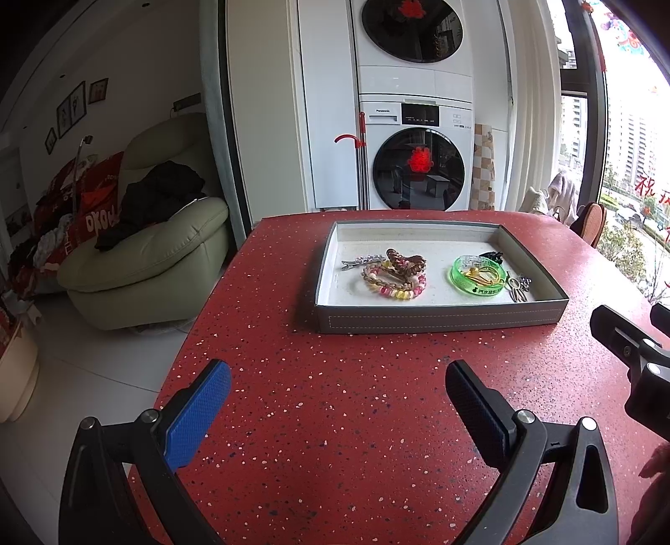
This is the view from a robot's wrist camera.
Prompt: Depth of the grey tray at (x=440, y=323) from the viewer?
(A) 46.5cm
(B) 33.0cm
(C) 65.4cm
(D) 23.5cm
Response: (D) 23.5cm

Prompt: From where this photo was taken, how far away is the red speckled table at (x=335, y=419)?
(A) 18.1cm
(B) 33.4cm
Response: (A) 18.1cm

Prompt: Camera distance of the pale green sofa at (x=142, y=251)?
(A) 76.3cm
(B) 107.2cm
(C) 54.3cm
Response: (A) 76.3cm

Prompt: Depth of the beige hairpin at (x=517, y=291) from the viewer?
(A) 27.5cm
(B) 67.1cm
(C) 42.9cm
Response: (A) 27.5cm

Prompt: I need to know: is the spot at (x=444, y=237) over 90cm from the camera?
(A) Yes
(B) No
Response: (B) No

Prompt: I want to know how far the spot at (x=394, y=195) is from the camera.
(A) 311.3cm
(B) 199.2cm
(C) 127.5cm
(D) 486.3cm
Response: (C) 127.5cm

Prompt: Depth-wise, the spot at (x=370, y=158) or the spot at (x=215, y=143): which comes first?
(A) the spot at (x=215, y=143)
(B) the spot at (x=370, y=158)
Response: (A) the spot at (x=215, y=143)

